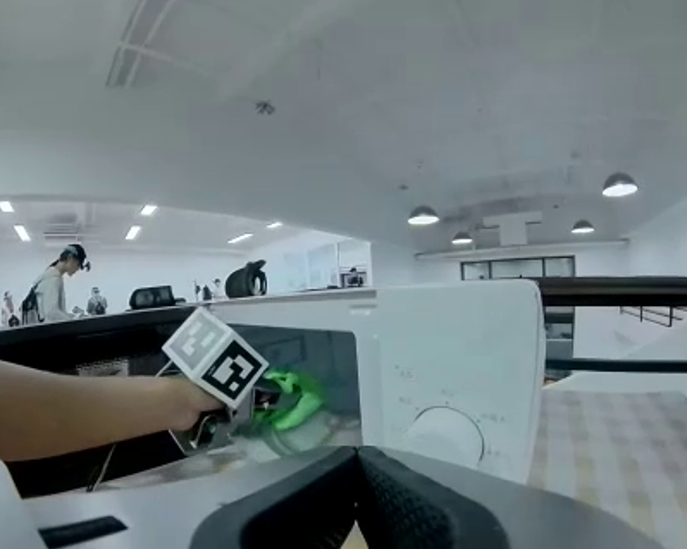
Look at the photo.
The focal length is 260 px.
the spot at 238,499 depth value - 0.06 meters
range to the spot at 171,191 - 2.75 meters
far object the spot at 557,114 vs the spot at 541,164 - the spot at 541,164
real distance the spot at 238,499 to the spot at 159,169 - 3.48 meters
